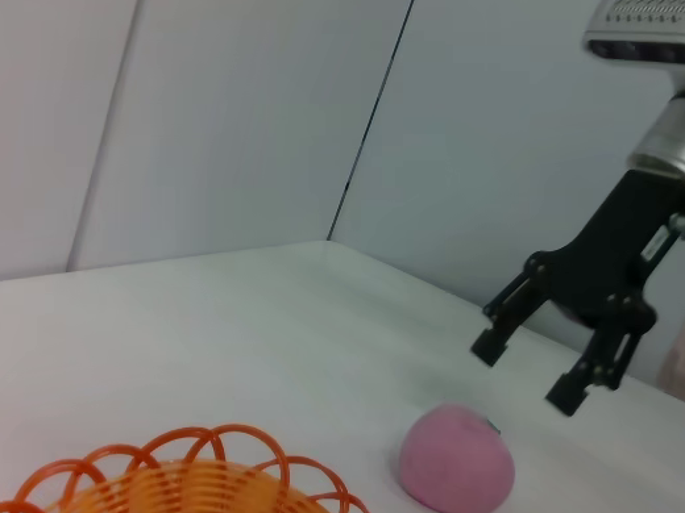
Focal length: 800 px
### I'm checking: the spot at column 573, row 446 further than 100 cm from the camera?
no

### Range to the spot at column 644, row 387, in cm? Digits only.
78.0

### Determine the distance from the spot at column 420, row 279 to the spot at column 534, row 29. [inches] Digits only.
11.5

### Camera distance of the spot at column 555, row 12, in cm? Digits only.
82.3

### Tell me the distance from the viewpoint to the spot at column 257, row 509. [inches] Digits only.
13.1

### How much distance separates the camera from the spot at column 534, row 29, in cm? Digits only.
83.3

